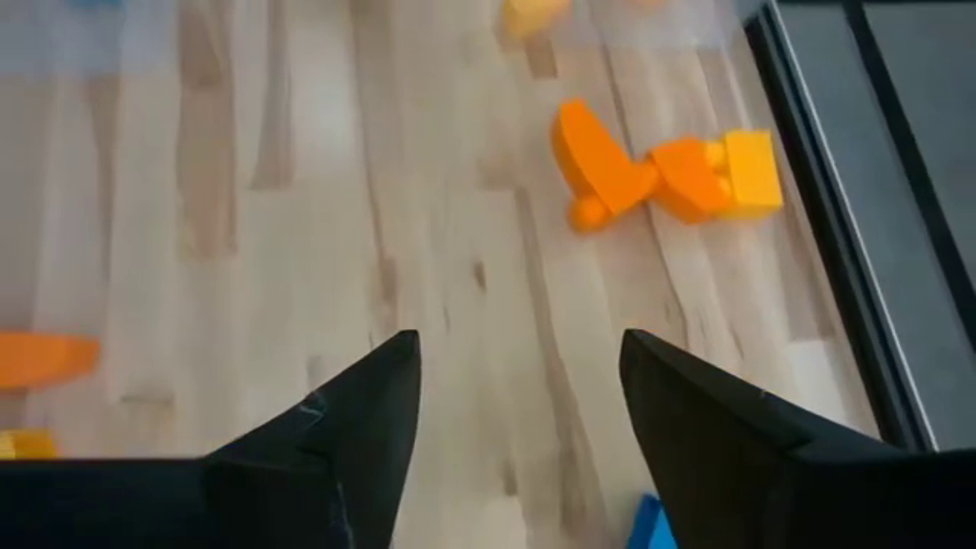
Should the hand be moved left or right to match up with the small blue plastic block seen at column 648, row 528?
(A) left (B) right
(B) right
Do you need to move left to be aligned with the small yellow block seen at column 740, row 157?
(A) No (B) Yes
(A) No
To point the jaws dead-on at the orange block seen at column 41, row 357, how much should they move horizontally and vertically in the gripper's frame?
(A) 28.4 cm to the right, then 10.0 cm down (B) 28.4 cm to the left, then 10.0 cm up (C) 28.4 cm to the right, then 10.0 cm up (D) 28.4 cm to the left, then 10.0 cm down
(D) 28.4 cm to the left, then 10.0 cm down
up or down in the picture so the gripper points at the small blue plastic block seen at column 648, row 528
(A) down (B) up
(A) down
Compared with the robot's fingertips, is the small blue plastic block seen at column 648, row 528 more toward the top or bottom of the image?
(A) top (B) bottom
(B) bottom
